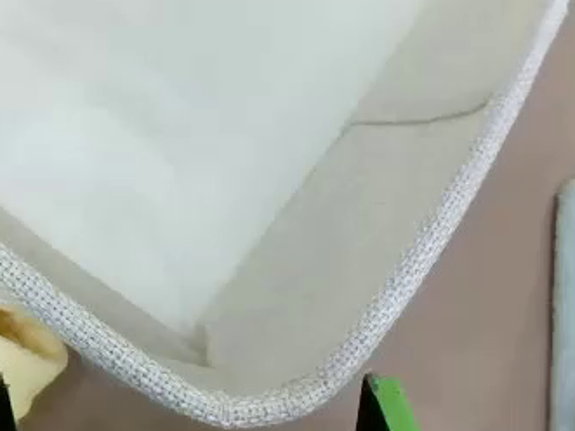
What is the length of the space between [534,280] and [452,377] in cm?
6.8

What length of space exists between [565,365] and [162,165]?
0.708 ft

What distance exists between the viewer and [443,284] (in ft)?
0.944

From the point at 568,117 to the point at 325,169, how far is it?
163 mm

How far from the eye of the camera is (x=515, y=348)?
295 mm

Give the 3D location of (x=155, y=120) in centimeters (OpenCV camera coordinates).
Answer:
(-5.4, -3.9, 25.5)

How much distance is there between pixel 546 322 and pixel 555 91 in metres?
0.127

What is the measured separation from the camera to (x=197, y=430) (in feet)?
0.796

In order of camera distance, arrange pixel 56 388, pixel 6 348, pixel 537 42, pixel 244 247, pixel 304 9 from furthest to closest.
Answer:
pixel 304 9 > pixel 244 247 > pixel 56 388 > pixel 6 348 > pixel 537 42

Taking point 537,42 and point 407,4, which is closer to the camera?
point 537,42

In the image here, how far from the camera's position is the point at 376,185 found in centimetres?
19.6

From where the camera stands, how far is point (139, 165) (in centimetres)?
25.0

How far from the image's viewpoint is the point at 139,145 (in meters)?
0.251

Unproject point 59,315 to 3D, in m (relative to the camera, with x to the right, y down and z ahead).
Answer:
(-0.042, 0.019, 0.110)

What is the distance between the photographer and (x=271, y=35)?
10.90 inches

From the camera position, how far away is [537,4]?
6.53 inches

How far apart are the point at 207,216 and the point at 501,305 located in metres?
0.150

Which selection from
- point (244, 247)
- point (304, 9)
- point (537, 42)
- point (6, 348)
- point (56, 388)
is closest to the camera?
point (537, 42)

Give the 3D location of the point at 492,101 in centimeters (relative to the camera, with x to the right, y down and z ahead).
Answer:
(5.2, -2.8, 15.1)

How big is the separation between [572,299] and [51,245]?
24.4 cm

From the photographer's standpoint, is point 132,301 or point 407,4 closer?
point 132,301

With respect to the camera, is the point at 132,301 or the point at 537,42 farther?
the point at 132,301

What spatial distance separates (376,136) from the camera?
240 millimetres
